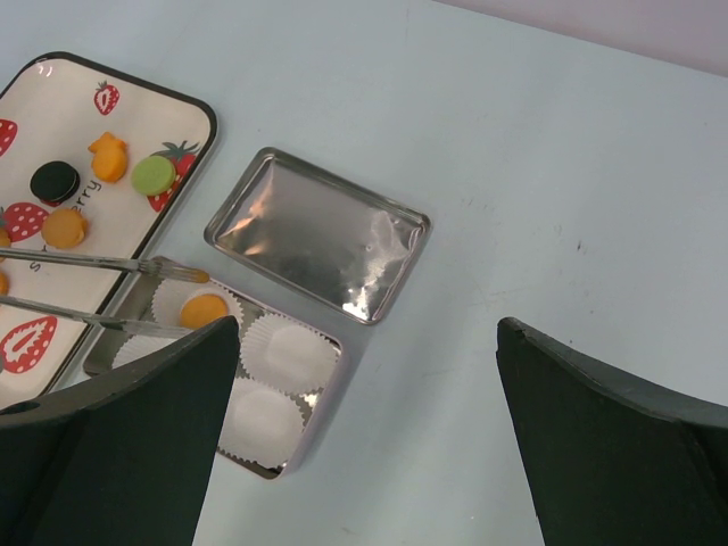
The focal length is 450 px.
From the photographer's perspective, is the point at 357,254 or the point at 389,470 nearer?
the point at 389,470

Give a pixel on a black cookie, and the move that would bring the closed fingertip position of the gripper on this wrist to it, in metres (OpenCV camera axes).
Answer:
(54, 182), offset (-0.326, -0.114, 0.307)

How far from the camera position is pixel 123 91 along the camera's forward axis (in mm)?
497

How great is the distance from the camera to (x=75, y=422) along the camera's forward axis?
6.8cm

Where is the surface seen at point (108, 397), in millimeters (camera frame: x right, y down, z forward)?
(-48, 22, 81)

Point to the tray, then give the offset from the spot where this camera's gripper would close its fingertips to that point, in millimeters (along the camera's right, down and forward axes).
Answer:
(68, 125), offset (-334, -184, 341)

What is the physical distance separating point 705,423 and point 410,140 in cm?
42.2

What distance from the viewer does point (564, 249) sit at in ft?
1.318

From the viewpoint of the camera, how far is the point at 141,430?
8.7 cm

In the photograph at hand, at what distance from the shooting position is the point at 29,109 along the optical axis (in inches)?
19.73

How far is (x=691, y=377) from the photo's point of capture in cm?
35.9

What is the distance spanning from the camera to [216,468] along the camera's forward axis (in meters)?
0.365

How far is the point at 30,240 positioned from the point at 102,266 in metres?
0.092

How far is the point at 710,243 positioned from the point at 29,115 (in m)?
0.715

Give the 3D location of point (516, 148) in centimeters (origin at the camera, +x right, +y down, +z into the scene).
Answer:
(14.6, -12.6, 43.9)

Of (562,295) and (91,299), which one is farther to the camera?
(91,299)

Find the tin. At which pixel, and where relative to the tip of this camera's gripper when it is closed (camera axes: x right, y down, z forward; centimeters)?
(323, 393), offset (-3.5, 7.6, 20.1)

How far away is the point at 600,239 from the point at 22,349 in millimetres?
542

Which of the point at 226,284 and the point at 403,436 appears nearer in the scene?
the point at 403,436

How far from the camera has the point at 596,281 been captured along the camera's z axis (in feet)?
1.280

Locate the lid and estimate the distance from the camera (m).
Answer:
(319,233), 0.425 m

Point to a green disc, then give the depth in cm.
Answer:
(155,173), 45.3 cm
